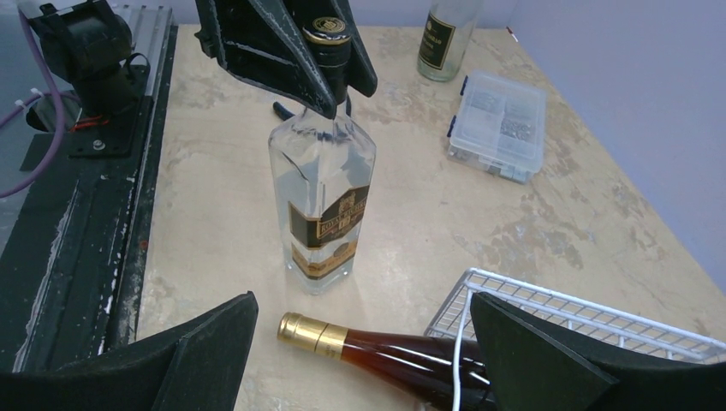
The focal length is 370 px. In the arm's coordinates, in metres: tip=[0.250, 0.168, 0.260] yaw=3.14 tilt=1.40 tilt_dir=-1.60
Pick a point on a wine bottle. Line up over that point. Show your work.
Wine bottle: at (407, 360)
Spot straight below the gripper: below the image
Offset right in the image ≈ 0.064 m
Offset up in the image ≈ 0.033 m
Image right, in the arm's axes = (cos(yaw), sin(yaw)) = (cos(3.14), sin(3.14)) = (-1.000, 0.002)
Image up, in the arm's axes = (-sin(yaw), cos(yaw)) = (-0.002, -1.000)
Move = offset right × image right + offset up × image up = 0.064 × (-1.000, 0.002) + 0.033 × (-0.002, -1.000) = (-0.064, -0.033) m
New position = tip + move = (0.250, 0.168) + (-0.064, -0.033) = (0.186, 0.135) m
Distance to move = √((-0.064)² + (-0.033)²) = 0.072 m
Lined up to begin with (within 0.02 m)? 0.072 ≥ 0.02, so no
